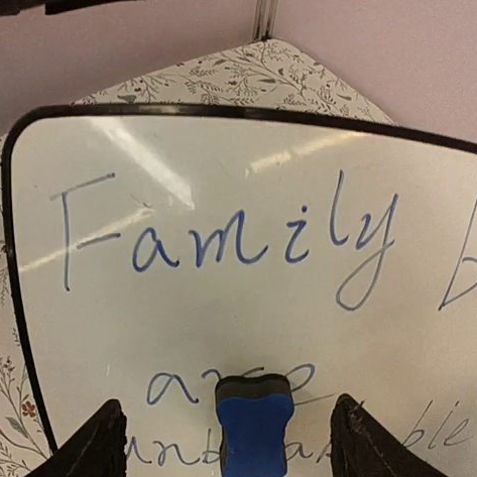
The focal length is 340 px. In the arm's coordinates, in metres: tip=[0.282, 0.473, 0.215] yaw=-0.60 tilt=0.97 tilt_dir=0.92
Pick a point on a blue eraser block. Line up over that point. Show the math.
Blue eraser block: at (254, 406)
Where the gripper would land: (218, 418)
Error right in the picture: about 0.017 m
Error up in the picture: about 0.005 m
Picture right, in the arm's axes = (cos(yaw), sin(yaw)) = (cos(-0.60), sin(-0.60)) = (0.825, -0.565)
Picture up, in the arm's axes = (-sin(yaw), cos(yaw)) = (0.565, 0.825)
Move = error right * picture right + error up * picture up = 0.017 * (0.825, -0.565) + 0.005 * (0.565, 0.825) = (0.017, -0.005) m
Goal = tip + move = (0.282, 0.473) + (0.017, -0.005) = (0.299, 0.468) m
Distance to move = sqrt(0.017^2 + (-0.005)^2) = 0.018 m
Lined up already (within 0.02 m)? 0.018 < 0.02, so yes
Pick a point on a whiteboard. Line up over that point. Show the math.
Whiteboard: at (196, 245)
Where the gripper would land: (218, 418)
Error right in the picture: about -0.011 m
Error up in the picture: about 0.073 m
Picture right, in the arm's axes = (cos(yaw), sin(yaw)) = (cos(-0.60), sin(-0.60)) = (0.825, -0.565)
Picture up, in the arm's axes = (-sin(yaw), cos(yaw)) = (0.565, 0.825)
Move = error right * picture right + error up * picture up = -0.011 * (0.825, -0.565) + 0.073 * (0.565, 0.825) = (0.032, 0.066) m
Goal = tip + move = (0.282, 0.473) + (0.032, 0.066) = (0.314, 0.539) m
Distance to move = sqrt(0.032^2 + 0.066^2) = 0.073 m
Lined up already (within 0.02 m)? 0.073 >= 0.02, so no
